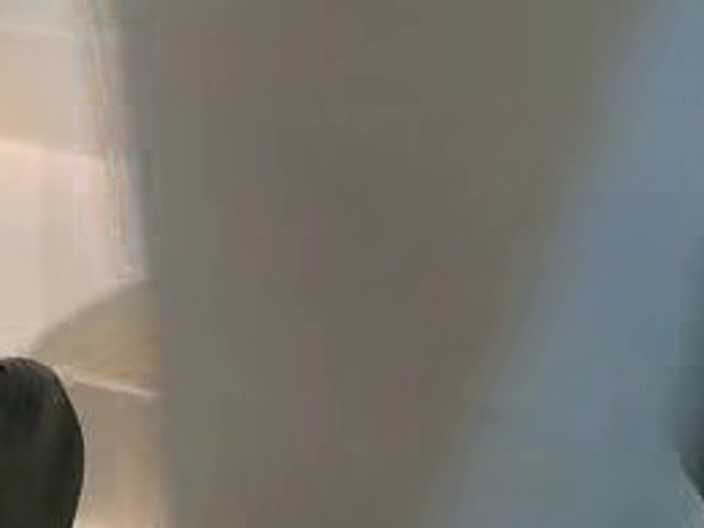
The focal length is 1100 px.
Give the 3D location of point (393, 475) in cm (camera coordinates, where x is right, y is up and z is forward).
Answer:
(0.3, -1.4, 7.4)

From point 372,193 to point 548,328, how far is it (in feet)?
0.05

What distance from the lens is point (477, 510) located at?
76 mm

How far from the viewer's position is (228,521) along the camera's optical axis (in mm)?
82

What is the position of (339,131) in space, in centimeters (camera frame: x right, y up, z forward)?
(-0.1, 0.8, 6.3)

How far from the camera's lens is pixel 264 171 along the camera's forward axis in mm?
66

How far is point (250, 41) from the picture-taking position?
6.2cm

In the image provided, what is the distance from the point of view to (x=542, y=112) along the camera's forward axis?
2.44 inches

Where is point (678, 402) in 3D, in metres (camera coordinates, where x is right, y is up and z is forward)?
(0.023, -0.010, 0.081)

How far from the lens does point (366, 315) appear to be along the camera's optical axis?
6.8 centimetres

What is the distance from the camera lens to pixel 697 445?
8.4 centimetres

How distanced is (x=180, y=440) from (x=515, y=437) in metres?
0.03

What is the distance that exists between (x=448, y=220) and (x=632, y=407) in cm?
2.3

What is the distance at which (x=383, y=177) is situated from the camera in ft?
0.21

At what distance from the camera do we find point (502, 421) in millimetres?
73
